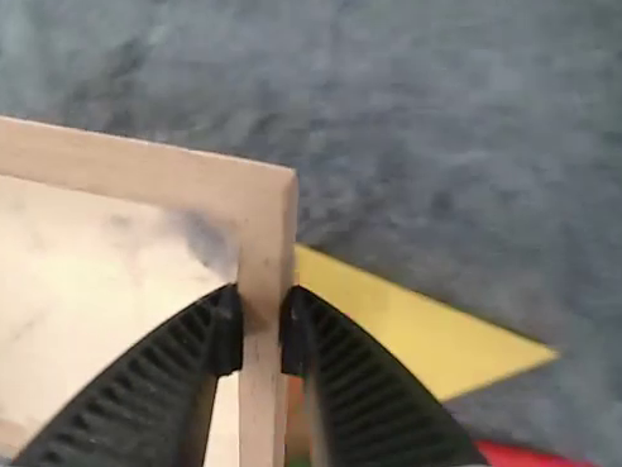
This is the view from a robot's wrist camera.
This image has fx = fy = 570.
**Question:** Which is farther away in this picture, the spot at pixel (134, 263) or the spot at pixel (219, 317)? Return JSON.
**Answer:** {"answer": "spot at pixel (134, 263)"}

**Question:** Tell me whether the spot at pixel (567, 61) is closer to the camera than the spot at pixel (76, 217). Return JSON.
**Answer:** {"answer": false}

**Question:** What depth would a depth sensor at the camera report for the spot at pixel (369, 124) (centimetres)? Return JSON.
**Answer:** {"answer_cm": 19.7}

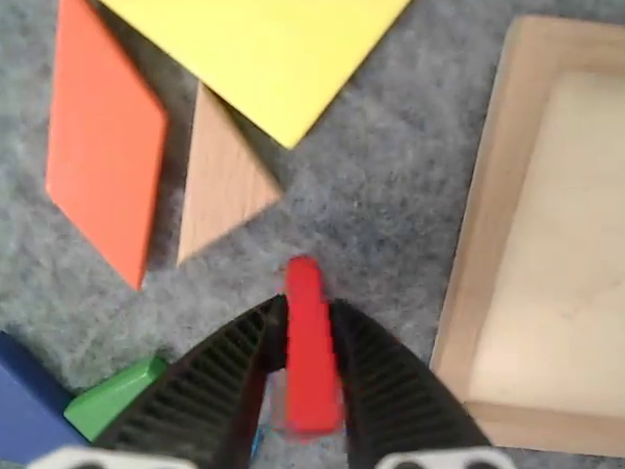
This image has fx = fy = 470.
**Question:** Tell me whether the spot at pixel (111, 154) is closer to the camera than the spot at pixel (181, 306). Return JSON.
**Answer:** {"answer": true}

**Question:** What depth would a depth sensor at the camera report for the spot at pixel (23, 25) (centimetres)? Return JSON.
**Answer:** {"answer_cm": 11.6}

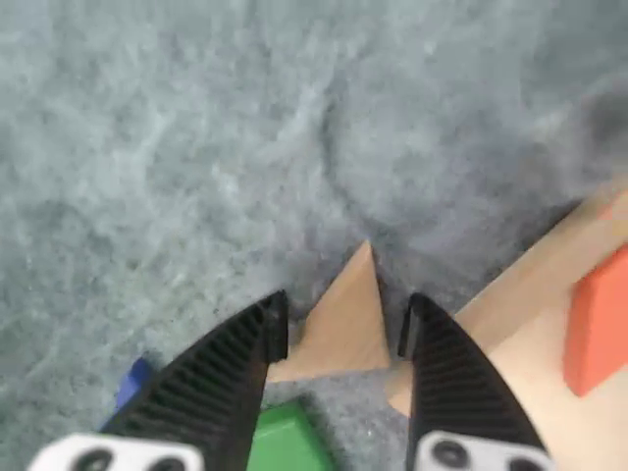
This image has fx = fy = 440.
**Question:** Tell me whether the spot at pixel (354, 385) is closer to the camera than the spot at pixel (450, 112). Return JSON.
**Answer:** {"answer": false}

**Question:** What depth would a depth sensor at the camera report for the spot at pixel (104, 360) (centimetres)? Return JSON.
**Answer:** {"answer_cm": 13.4}

